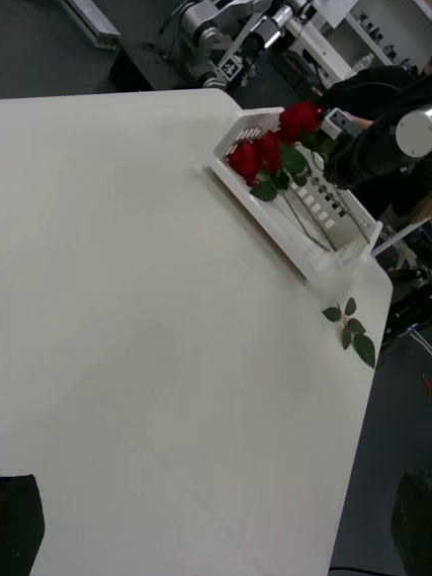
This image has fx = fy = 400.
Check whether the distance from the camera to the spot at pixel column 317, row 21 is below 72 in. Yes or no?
No.
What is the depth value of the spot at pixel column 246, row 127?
Approx. 31.5 in.
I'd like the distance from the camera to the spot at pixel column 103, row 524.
Approx. 13.4 in.
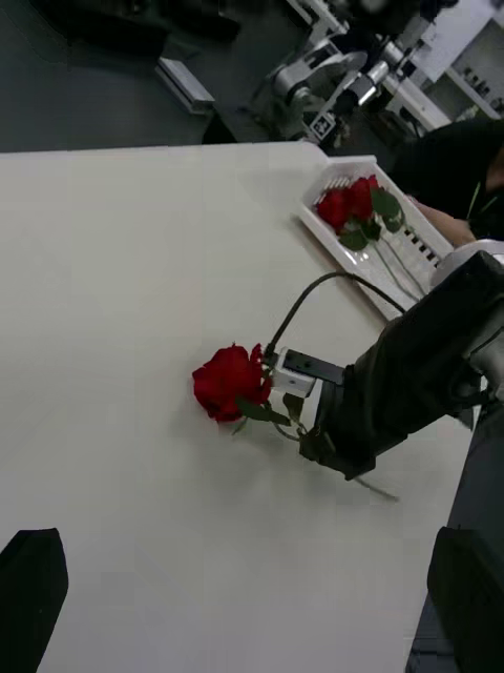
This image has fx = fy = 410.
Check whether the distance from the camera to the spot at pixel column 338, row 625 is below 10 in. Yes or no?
No.
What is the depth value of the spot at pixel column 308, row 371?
Approx. 15.6 in.
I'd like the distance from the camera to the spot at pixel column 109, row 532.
Approx. 13.1 in.
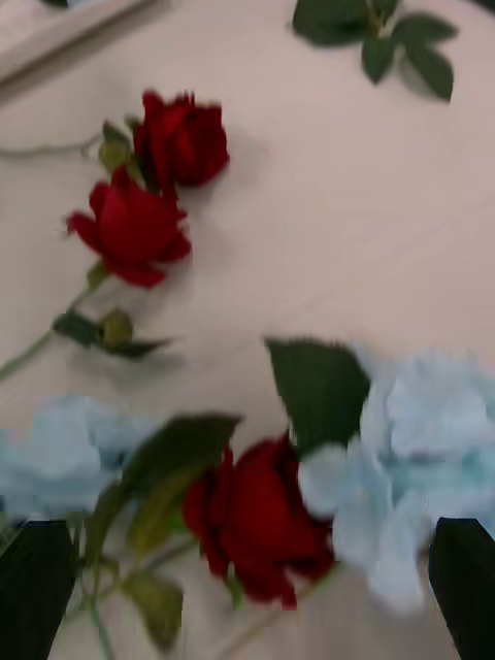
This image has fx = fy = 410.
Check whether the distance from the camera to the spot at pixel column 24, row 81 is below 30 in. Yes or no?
Yes.
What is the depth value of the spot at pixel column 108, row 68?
Approx. 18.5 in.
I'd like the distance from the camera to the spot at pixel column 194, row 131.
Approx. 13.2 in.
